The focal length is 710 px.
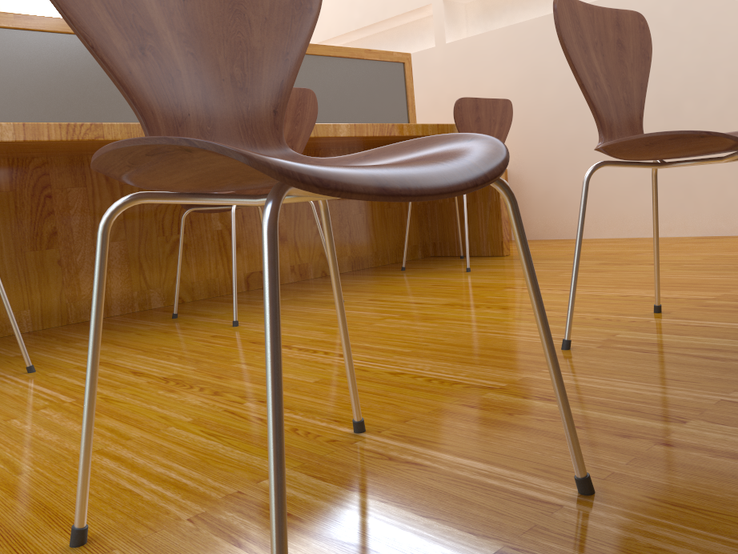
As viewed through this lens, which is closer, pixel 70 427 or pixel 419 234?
pixel 70 427

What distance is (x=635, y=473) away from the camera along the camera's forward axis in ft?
2.64

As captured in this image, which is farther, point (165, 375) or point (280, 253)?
point (280, 253)

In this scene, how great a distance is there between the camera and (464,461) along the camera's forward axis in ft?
2.90

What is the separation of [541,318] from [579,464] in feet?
0.54

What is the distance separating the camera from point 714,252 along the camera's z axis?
273cm

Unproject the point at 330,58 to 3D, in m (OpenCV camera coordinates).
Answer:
(-0.17, -0.99, 3.18)

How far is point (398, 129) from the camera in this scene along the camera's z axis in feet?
9.13

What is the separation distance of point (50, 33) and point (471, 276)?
5.54 feet

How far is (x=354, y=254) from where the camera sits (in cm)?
325

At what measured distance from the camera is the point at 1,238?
221 cm

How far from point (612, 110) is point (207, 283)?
1734 mm

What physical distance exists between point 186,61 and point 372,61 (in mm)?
2693

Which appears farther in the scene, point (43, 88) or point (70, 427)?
point (43, 88)

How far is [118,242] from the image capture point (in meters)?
2.48

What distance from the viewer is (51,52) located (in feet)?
7.71

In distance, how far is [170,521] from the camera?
79 cm

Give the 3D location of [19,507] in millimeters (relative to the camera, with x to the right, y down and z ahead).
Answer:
(-425, 281, 863)

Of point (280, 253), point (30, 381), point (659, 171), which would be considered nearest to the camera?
point (30, 381)

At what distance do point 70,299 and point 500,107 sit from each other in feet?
5.99

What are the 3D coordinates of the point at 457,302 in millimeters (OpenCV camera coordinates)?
(262, 75, 2107)

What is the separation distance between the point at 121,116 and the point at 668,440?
86.5 inches

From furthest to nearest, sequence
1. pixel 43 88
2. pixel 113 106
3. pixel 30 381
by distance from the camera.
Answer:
pixel 113 106, pixel 43 88, pixel 30 381
